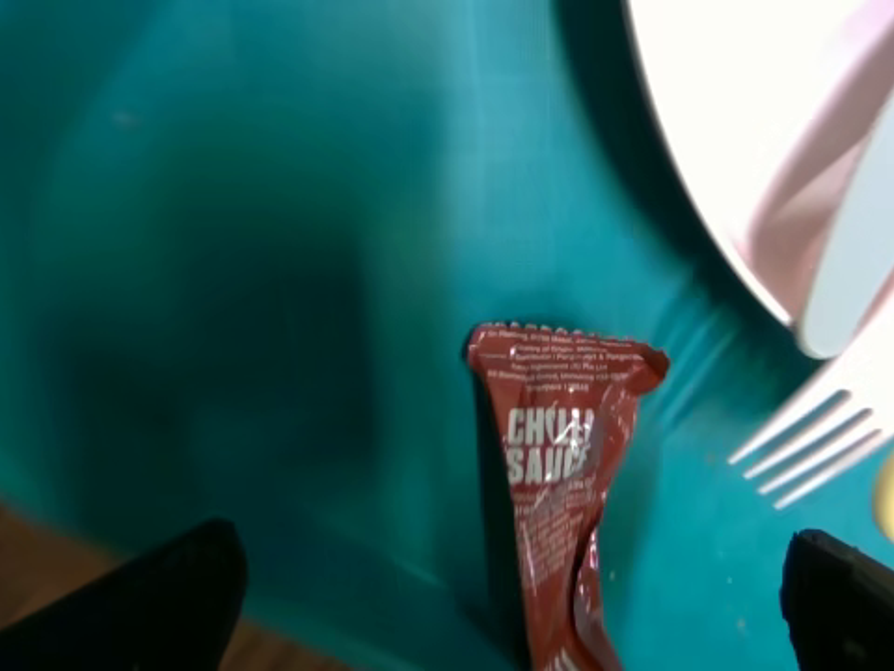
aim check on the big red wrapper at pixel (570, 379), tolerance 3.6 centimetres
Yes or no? yes
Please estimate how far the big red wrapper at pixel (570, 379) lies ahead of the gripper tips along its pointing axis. 0.022 metres
